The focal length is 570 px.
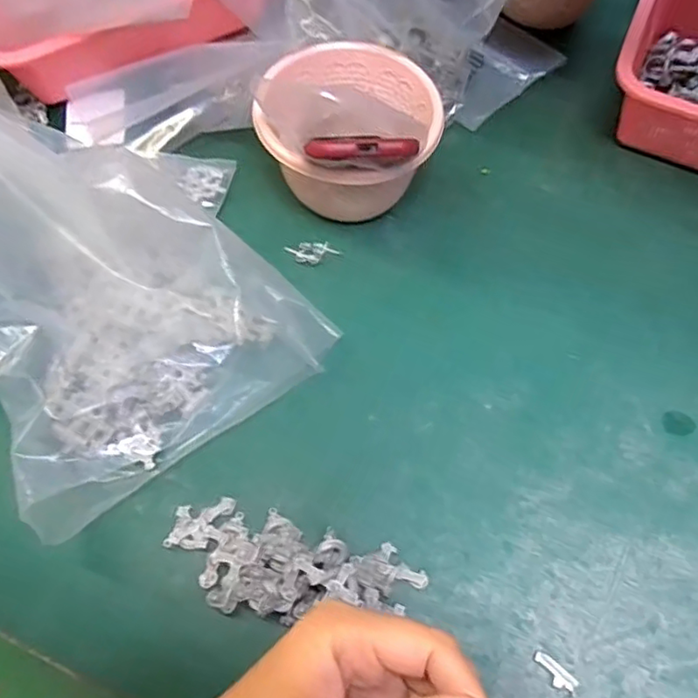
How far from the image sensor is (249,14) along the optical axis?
59.0cm

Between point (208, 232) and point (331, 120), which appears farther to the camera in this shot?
point (331, 120)

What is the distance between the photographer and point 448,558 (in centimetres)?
39.2

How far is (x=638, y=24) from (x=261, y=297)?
0.441 metres

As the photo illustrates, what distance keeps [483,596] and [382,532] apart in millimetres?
82

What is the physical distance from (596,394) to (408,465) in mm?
167

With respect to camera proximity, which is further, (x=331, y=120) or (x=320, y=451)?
(x=331, y=120)

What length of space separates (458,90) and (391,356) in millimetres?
306

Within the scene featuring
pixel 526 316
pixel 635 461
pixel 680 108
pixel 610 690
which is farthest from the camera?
pixel 680 108

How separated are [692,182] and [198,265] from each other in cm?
49.0

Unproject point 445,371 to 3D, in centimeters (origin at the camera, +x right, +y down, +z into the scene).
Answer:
(7.9, 1.9, 46.4)

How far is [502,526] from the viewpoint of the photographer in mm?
403

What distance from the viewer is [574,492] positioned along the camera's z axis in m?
0.416

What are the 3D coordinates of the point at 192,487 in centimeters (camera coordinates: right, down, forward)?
(-11.2, 10.1, 41.1)

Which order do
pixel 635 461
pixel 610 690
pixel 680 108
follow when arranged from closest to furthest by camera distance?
pixel 610 690 < pixel 635 461 < pixel 680 108

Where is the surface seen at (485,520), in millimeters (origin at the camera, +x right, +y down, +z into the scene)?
(100, 126, 405)

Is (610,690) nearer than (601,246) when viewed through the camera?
Yes

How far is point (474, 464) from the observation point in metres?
0.426

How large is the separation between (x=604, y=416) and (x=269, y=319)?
278mm

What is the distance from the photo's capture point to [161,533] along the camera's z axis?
1.305 feet

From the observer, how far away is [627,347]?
47.4 cm

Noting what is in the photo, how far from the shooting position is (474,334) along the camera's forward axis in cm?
48.3

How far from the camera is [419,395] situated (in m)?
0.452
